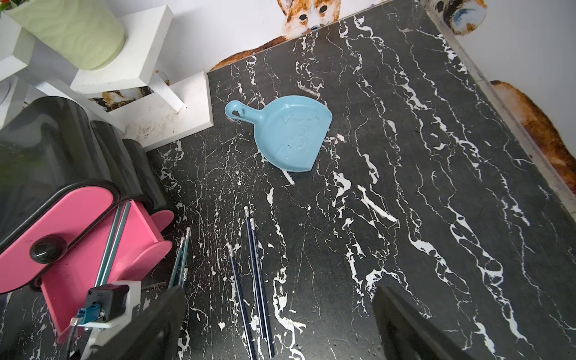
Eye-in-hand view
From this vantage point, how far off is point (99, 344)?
23.8 centimeters
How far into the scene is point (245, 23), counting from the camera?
46.4 centimeters
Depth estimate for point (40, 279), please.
28.8 centimeters
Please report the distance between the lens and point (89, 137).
29.6 centimeters
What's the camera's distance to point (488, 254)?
26.3 centimeters
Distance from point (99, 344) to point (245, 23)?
58.4 centimeters
